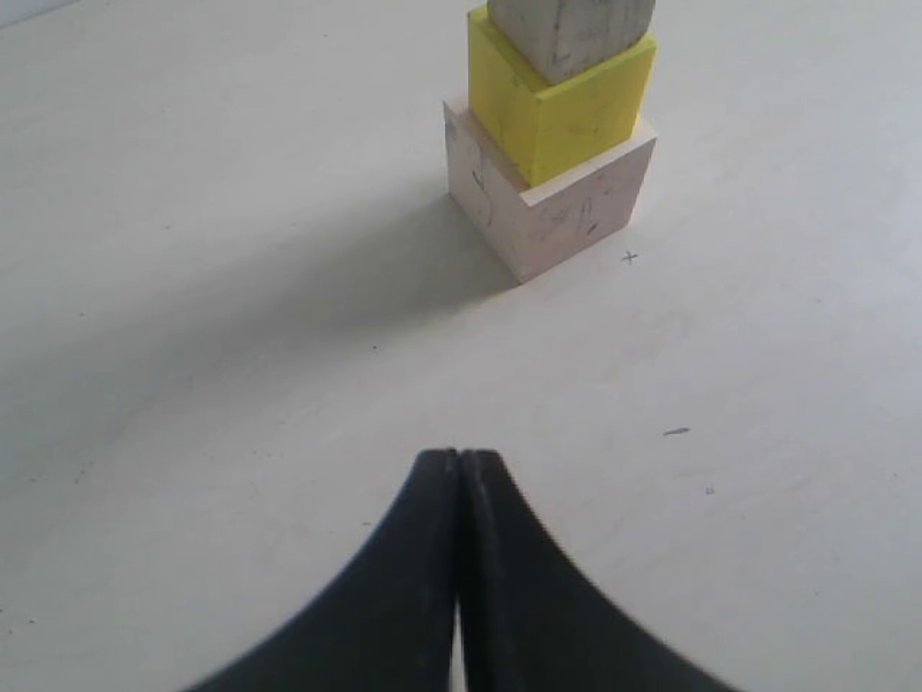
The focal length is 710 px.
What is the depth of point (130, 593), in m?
0.34
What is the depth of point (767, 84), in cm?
47.2
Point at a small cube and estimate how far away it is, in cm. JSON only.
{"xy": [536, 227], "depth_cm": 36.0}
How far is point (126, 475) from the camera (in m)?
0.37
